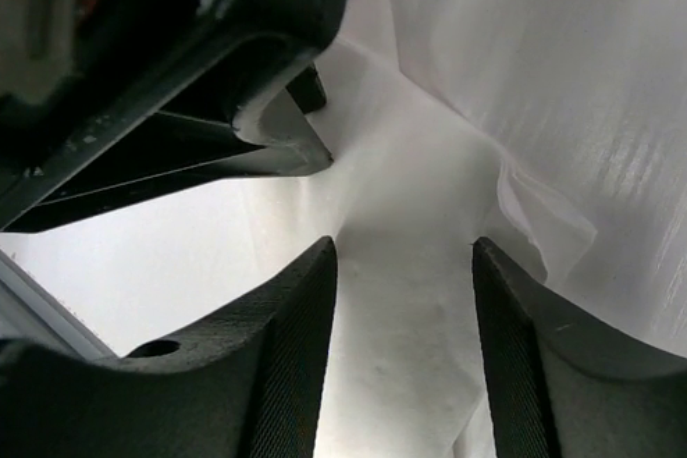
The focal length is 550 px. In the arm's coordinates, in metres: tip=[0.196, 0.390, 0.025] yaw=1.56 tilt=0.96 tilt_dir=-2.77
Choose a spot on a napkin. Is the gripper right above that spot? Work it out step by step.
Napkin: pixel (405, 334)
Spot straight below the gripper: (421, 234)
Error right in the image ~ -0.005 m
Error up in the image ~ -0.030 m
Image right, in the arm's axes = (cos(yaw), sin(yaw)) = (cos(1.56), sin(1.56)) = (0.011, 1.000)
Image up, in the arm's axes = (-sin(yaw), cos(yaw)) = (-1.000, 0.011)
Move = error right * image right + error up * image up = -0.005 * (0.011, 1.000) + (-0.030) * (-1.000, 0.011) = (0.030, -0.005) m
New position = tip + move = (0.196, 0.390) + (0.030, -0.005) = (0.226, 0.385) m
Length of the move = sqrt(0.030**2 + (-0.005)**2) = 0.030 m
Lined up (within 0.02 m)? 0.030 >= 0.02, so no
